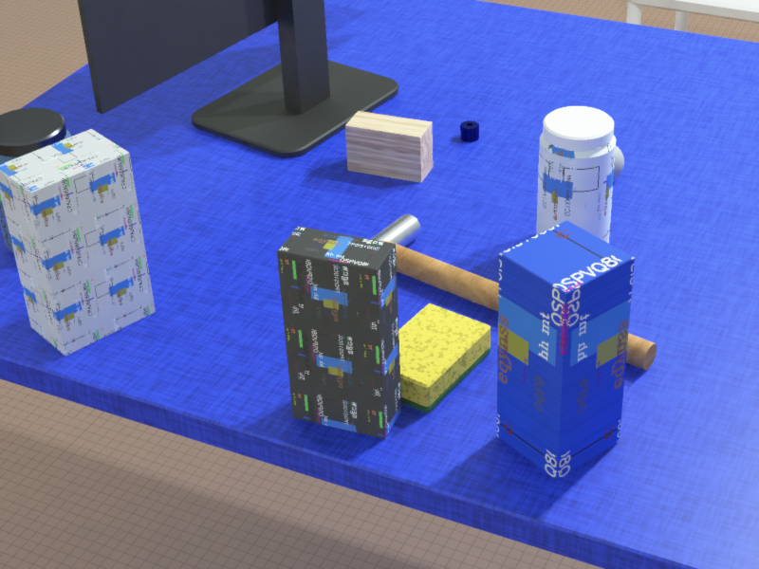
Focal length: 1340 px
Next, the distance between the jar @ (576, 170) and the box @ (77, 239). Reply in plain English.
=> approx 0.46 m
Next, the distance between the monitor @ (256, 106) and pixel (722, 492). Reply in plain English.
=> approx 0.79 m
Next, the distance between pixel (268, 323) and pixel (137, 246). Reply in plain English.
=> approx 0.14 m
Next, the distance between pixel (540, 2) and pixel (11, 411). Reply in plain English.
=> approx 2.04 m
